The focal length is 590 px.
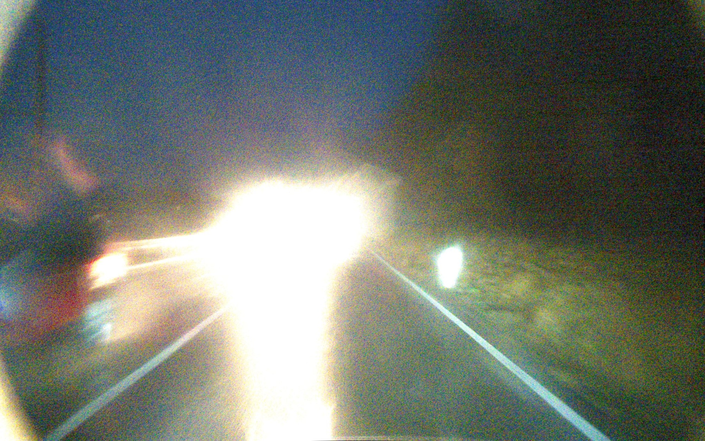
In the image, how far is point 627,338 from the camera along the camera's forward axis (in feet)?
26.9

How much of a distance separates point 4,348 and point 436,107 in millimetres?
27389

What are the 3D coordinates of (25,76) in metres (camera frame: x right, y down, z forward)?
(-13.03, -5.23, 23.19)

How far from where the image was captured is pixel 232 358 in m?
6.61

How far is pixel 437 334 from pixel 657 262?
14.7ft

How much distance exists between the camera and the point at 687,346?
6.98 m

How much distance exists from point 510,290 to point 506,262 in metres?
4.15

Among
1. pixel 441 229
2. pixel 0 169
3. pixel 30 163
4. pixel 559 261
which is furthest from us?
pixel 0 169

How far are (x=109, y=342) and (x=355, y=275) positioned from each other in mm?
9753

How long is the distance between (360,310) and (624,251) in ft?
17.7

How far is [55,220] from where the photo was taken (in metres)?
5.96

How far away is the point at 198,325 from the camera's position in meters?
8.45

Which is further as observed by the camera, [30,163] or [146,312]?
[30,163]

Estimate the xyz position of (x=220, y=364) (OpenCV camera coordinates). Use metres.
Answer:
(-1.50, 1.54, 6.48)

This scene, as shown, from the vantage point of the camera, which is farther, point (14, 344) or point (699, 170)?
point (699, 170)

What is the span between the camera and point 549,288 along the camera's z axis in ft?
38.7

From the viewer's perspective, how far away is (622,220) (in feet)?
40.9

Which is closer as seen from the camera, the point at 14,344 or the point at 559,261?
the point at 14,344

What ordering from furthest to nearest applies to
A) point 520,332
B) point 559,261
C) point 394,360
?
point 559,261, point 520,332, point 394,360

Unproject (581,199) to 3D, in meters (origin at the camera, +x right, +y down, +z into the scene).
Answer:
(7.63, -0.56, 20.29)

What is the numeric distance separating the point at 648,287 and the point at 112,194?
69.7 meters

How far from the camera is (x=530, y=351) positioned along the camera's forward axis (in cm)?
701

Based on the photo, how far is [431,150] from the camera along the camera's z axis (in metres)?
39.9
